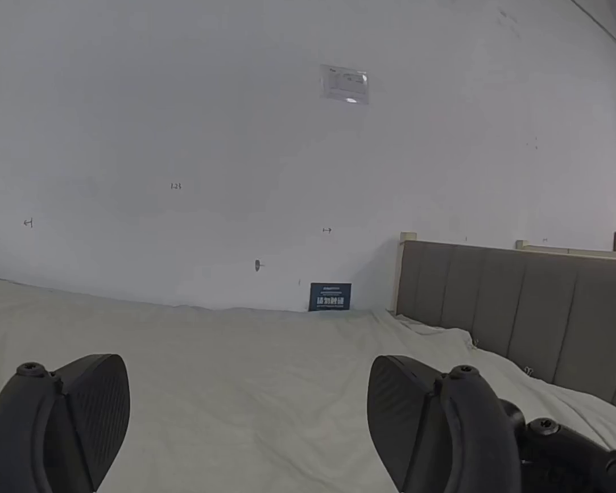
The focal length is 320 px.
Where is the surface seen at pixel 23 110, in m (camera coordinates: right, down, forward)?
(-1.157, -0.551, 0.887)

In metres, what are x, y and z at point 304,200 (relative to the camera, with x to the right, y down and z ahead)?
(-0.014, -0.180, 1.266)

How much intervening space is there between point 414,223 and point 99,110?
4.655 ft

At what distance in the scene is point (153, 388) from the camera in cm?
52.4

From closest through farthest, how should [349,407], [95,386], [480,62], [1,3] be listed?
1. [95,386]
2. [349,407]
3. [1,3]
4. [480,62]

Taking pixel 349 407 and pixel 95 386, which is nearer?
pixel 95 386

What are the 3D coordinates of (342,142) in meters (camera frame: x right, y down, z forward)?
(0.150, -0.424, 1.292)

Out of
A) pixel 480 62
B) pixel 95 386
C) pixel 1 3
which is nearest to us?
pixel 95 386

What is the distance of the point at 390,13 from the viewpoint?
132.4 cm

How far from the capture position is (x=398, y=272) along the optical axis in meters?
1.327

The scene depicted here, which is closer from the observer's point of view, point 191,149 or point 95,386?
point 95,386

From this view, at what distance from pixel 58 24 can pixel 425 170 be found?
1803 millimetres

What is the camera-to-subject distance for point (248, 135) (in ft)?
3.877

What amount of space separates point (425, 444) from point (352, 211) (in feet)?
4.182

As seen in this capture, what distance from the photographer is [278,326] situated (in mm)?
1030

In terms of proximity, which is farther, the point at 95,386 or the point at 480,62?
the point at 480,62

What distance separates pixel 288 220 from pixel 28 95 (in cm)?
124.3

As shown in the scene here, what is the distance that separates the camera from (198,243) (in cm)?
116.2

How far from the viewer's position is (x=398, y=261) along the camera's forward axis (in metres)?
1.346

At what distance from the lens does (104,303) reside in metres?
0.941

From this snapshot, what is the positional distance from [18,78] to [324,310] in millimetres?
1674

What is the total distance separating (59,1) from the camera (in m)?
0.856

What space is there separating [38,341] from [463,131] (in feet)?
6.115
